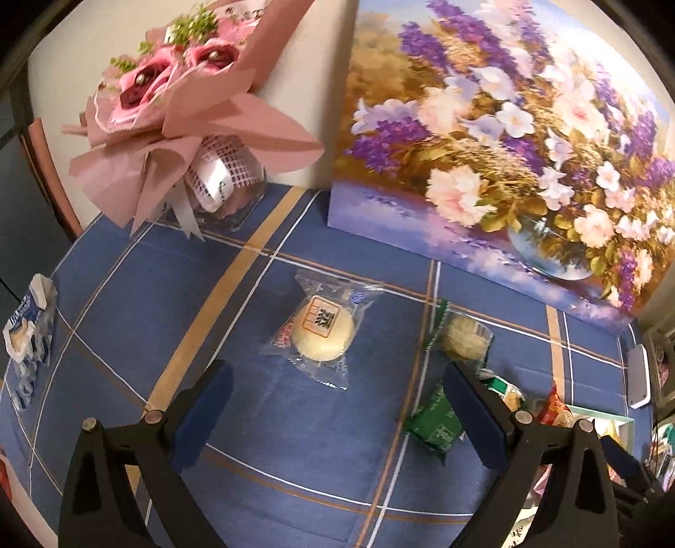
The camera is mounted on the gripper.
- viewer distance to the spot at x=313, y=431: 20 cm.
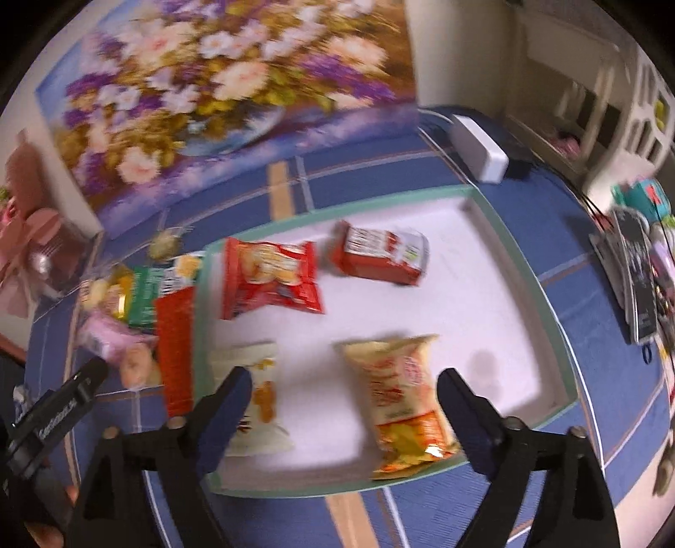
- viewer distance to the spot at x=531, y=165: 25 cm.
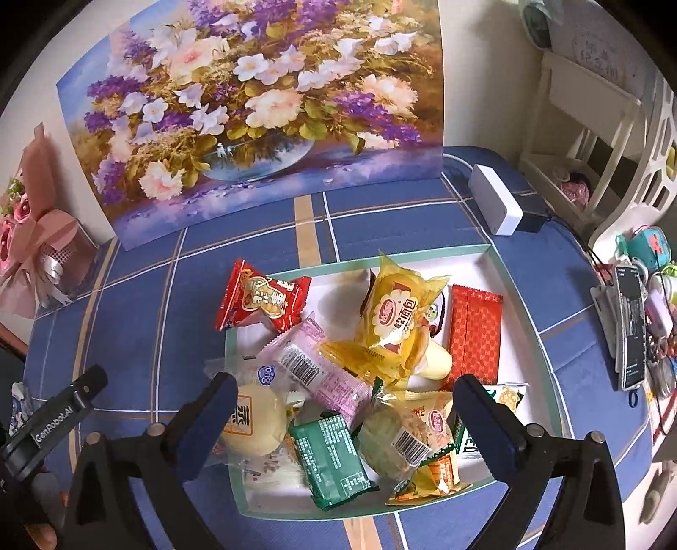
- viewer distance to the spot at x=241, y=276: 24 cm.
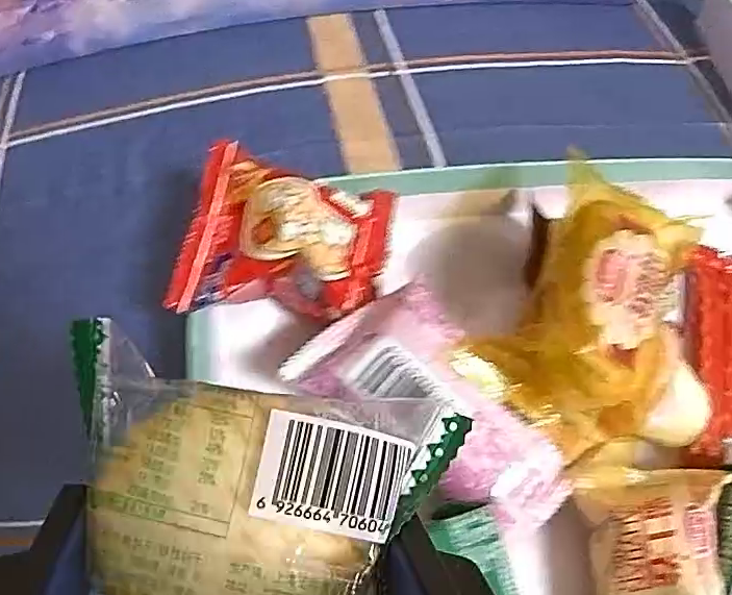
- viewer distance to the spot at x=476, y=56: 36 cm.
